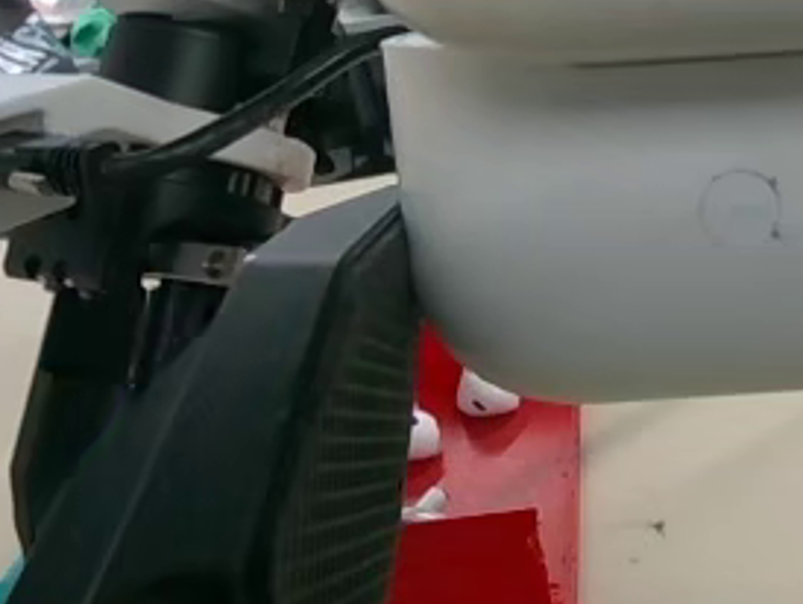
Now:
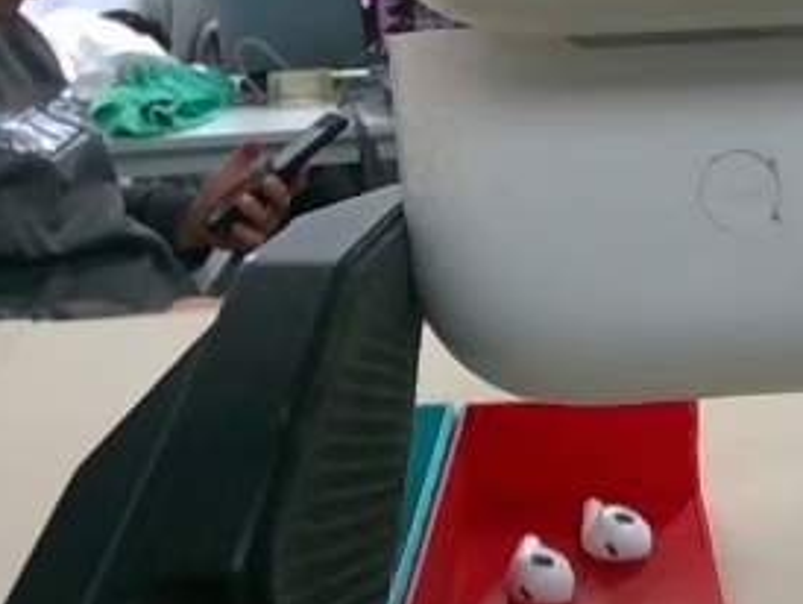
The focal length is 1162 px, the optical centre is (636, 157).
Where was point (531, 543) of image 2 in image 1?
hidden
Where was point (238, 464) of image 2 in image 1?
on the gripper
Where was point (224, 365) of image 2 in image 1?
on the gripper
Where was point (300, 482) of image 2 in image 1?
on the gripper
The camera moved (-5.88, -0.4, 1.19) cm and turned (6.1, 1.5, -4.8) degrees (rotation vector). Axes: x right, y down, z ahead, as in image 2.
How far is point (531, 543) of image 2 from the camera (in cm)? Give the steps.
In image 1: hidden, so can't triangulate
Estimated depth ~ 32.8 cm
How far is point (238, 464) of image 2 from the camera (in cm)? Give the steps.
In image 1: it moves with the camera, so can't triangulate
Estimated depth ~ 6.3 cm
